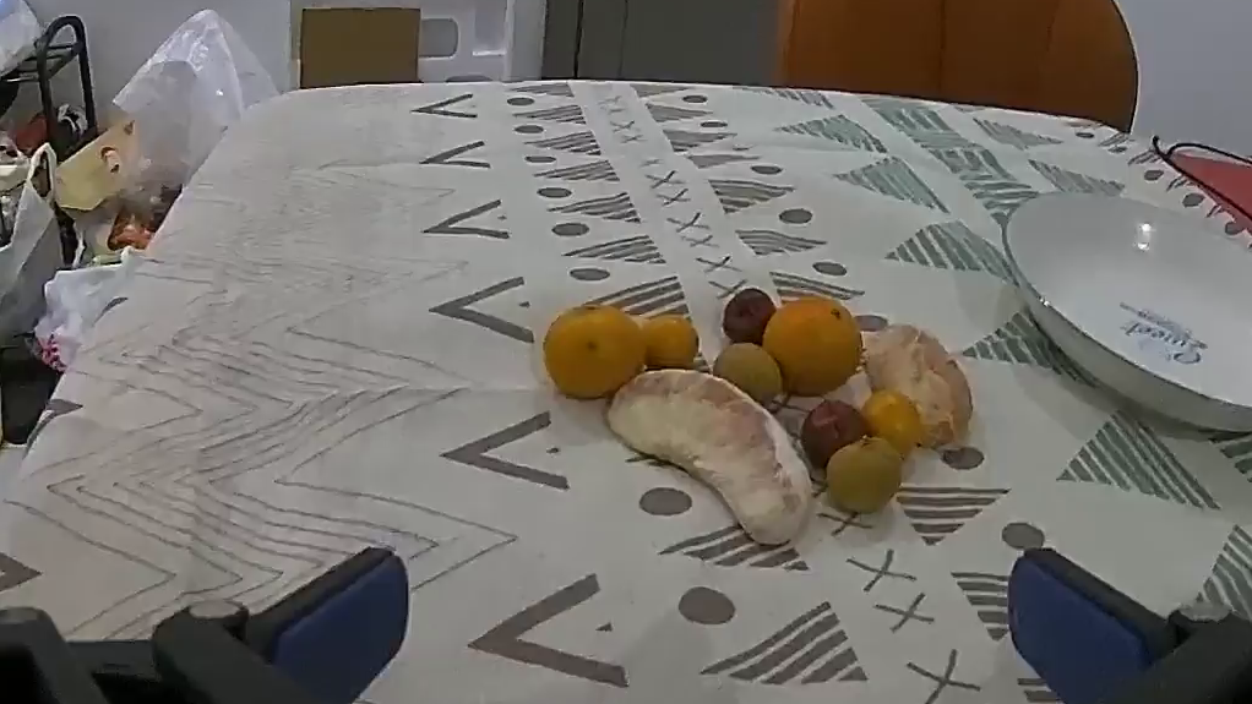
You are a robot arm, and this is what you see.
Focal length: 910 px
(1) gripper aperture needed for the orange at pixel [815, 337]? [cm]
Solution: 3.6 cm.
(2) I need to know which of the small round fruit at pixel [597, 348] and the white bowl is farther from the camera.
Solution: The white bowl.
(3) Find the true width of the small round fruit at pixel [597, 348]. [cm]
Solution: 3.9 cm.
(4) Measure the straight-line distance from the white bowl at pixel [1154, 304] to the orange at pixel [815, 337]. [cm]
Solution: 23.9 cm.
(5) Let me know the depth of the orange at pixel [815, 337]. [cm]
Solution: 36.3 cm.
